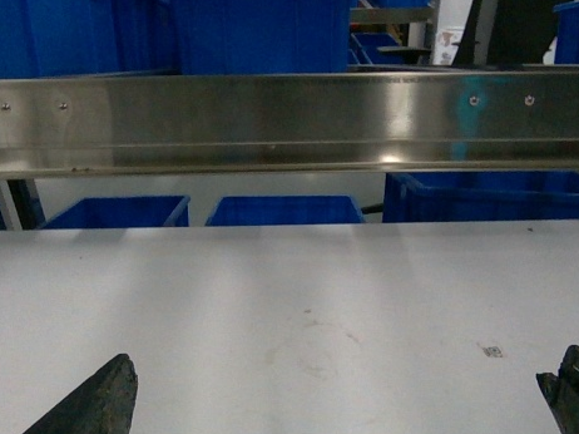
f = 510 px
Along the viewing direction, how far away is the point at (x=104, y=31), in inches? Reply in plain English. Seen from the camera, the point at (x=104, y=31) lies at a depth of 33.9 in.
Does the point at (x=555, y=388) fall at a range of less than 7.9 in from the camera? yes
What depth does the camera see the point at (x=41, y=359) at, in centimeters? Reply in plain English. The estimated depth of the point at (x=41, y=359) from the camera is 40.5 cm.
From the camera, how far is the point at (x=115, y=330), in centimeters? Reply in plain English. In this image, the depth of the point at (x=115, y=330) is roughly 43.6 cm.
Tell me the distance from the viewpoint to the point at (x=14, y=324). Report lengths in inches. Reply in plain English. Seen from the camera, the point at (x=14, y=324) lies at a depth of 17.7 in.
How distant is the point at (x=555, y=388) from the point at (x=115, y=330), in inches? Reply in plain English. Measured in 3D, the distance from the point at (x=115, y=330) to the point at (x=555, y=388) is 15.8 in.
